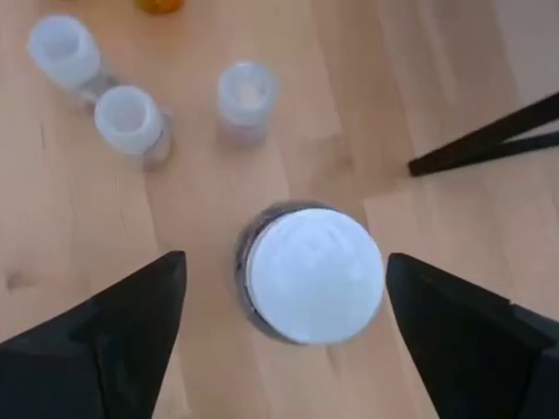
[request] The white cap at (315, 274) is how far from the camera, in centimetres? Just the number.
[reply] 14
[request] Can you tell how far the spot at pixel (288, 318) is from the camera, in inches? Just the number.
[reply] 5
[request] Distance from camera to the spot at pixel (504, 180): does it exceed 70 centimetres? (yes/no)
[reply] No.
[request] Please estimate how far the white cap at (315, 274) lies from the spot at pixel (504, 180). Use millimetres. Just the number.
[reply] 215
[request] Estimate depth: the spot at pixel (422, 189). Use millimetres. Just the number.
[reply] 273
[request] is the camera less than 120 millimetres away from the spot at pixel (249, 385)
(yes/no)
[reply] No.
